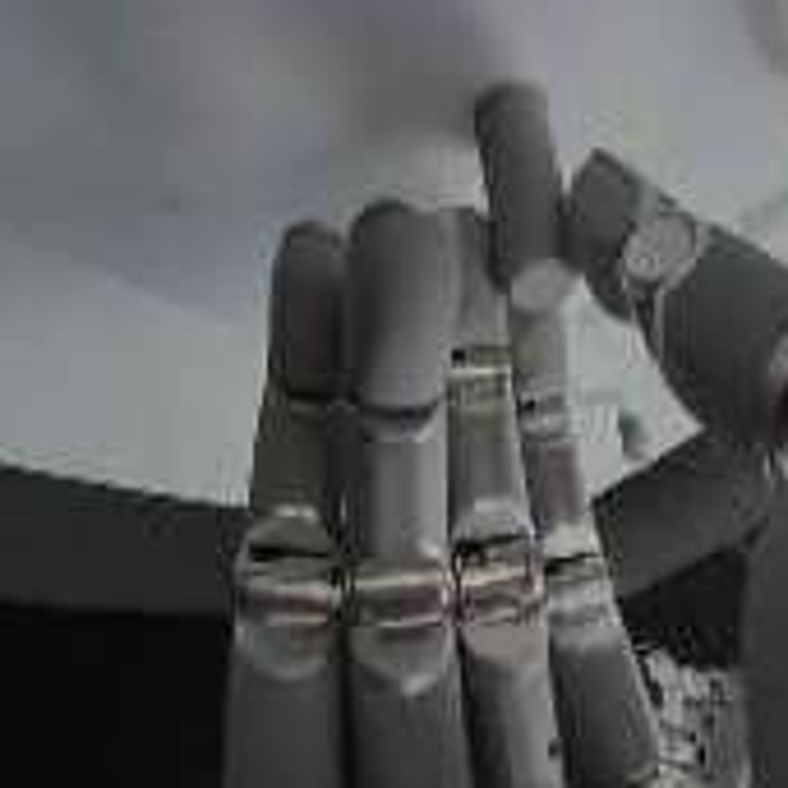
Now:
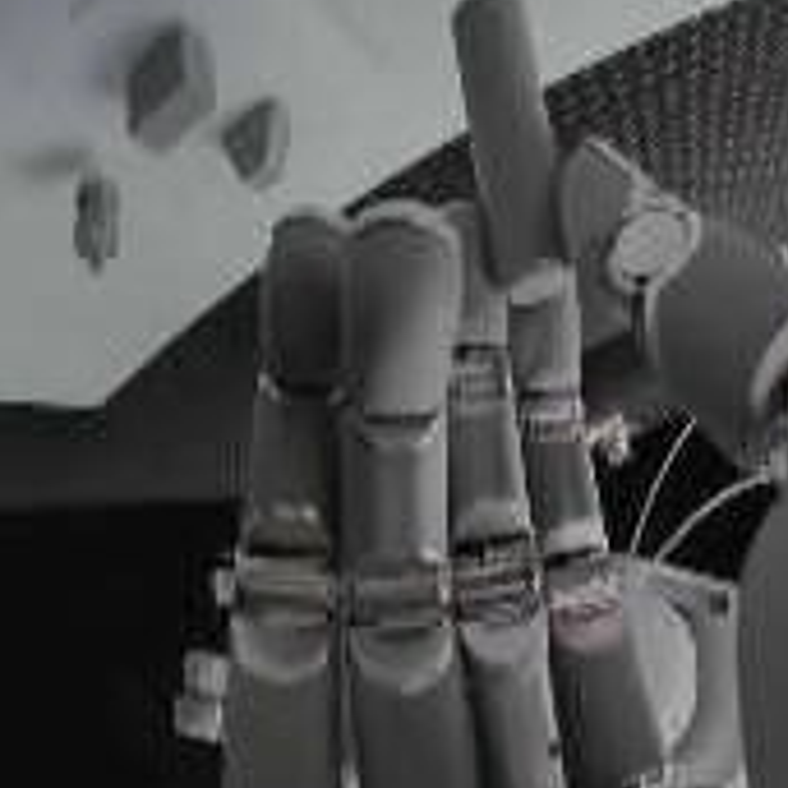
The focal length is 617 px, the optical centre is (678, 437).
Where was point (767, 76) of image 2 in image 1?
out of view
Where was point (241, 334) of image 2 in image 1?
[632, 488]
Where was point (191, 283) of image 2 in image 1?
[623, 457]
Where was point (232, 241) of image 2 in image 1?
[662, 431]
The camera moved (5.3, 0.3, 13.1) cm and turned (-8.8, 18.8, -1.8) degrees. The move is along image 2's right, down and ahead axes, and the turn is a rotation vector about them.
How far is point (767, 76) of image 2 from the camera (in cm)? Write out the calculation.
Same point in image 1: out of view, so can't triangulate
Depth by eye ≈ 30.3 cm
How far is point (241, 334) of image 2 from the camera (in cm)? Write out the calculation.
Same point in image 1: (632, 488)
Lens distortion: too large to triangulate
Depth by eye ≈ 26.9 cm
